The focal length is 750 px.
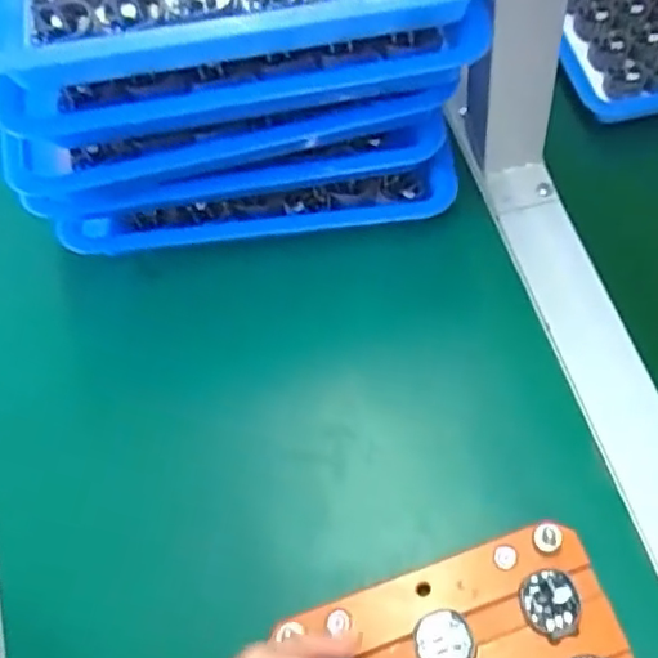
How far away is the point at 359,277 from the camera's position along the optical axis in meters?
0.429

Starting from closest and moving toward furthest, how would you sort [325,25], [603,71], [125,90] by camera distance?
[325,25]
[125,90]
[603,71]

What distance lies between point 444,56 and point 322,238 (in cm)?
13.2

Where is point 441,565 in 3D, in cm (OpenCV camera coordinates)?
(5.1, 10.7, 32.7)

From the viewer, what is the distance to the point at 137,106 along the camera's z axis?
36.6cm

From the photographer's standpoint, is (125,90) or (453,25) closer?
(453,25)

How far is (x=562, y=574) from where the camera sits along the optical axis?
12.28 inches

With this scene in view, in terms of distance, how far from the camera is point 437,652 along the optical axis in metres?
0.305

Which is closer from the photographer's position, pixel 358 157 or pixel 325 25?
pixel 325 25

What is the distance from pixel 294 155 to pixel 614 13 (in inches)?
11.20

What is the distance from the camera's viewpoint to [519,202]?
449 millimetres

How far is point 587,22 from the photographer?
52.9 cm

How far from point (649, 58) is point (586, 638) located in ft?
1.268

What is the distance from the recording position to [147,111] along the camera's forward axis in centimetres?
36.9

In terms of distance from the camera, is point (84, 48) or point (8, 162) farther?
point (8, 162)

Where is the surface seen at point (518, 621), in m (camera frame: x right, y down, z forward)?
(0.083, 0.128, 0.308)

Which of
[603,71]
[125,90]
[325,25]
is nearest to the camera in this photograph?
[325,25]

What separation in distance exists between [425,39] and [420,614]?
256mm

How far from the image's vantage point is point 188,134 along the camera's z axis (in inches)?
15.08

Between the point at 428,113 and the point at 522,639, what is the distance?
0.253m

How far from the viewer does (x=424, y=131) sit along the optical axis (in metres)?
0.399

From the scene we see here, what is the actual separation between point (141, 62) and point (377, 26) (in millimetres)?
98

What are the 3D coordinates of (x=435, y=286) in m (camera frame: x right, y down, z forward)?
(0.061, -0.022, 0.416)
